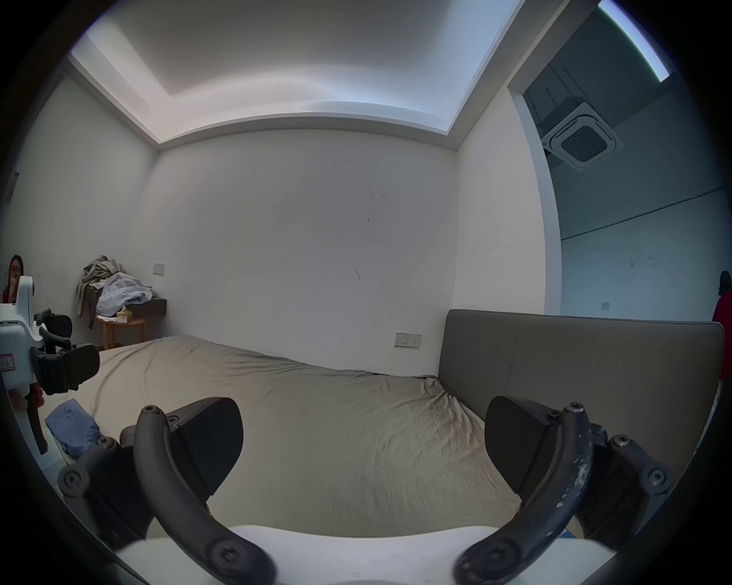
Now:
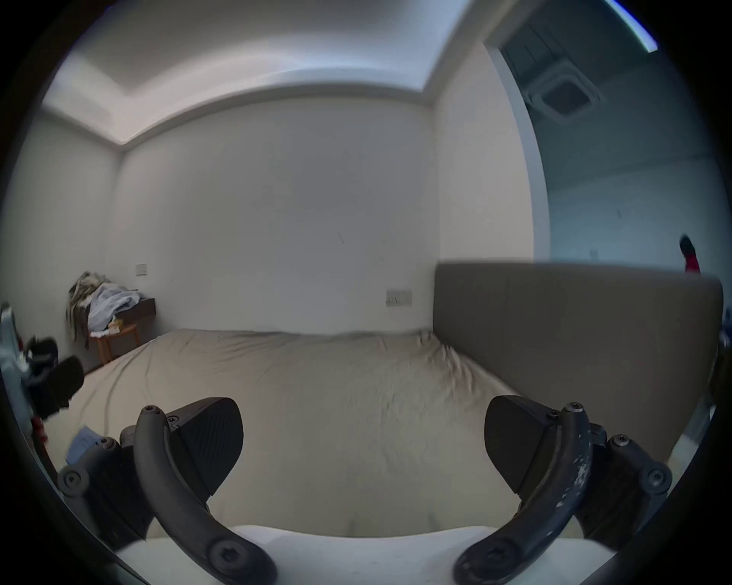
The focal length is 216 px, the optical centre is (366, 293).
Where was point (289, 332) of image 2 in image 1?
[294, 360]
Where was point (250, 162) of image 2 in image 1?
[280, 189]
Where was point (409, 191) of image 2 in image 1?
[429, 237]
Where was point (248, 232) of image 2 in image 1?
[269, 256]
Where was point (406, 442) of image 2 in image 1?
[397, 484]
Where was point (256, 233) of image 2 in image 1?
[276, 259]
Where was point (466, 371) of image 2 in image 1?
[466, 421]
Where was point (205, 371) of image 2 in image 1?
[205, 382]
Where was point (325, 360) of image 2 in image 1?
[327, 394]
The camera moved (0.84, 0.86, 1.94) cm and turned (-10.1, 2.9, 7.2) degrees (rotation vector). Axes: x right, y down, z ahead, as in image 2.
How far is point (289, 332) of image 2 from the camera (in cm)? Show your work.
Match in image 1: (294, 360)
Lens distortion: small
With the camera's turn undone = (294, 360) rotated by (10.1, -2.9, -7.2) degrees = (291, 330)
Parallax in x = 291 - 289 = 2 px, too small to triangulate
Estimated depth ~ 138.5 cm
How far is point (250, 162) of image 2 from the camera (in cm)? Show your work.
Match in image 1: (280, 189)
Lens distortion: too large to triangulate
Estimated depth ~ 122.0 cm
